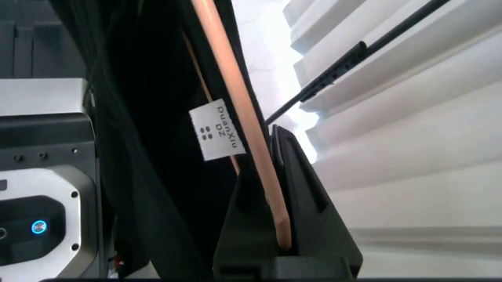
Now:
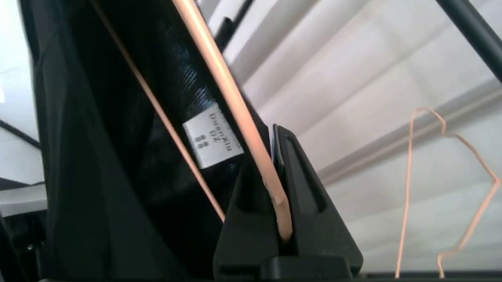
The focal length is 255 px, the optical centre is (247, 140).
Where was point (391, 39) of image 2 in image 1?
out of view
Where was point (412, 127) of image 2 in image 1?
out of view
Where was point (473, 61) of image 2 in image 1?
out of view
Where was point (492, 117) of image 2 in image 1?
out of view
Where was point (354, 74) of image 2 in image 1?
[496, 141]
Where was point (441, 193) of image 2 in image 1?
out of view
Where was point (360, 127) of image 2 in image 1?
[480, 204]
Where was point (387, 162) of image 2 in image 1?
out of view
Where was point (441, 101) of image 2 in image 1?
out of view
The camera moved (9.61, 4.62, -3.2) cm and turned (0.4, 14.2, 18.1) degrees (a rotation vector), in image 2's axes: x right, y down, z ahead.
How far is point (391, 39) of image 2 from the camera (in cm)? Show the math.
Same point in image 1: out of view, so can't triangulate
Depth by eye ≈ 72.9 cm
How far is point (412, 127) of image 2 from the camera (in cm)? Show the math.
Same point in image 1: out of view, so can't triangulate
Depth by eye ≈ 71.3 cm
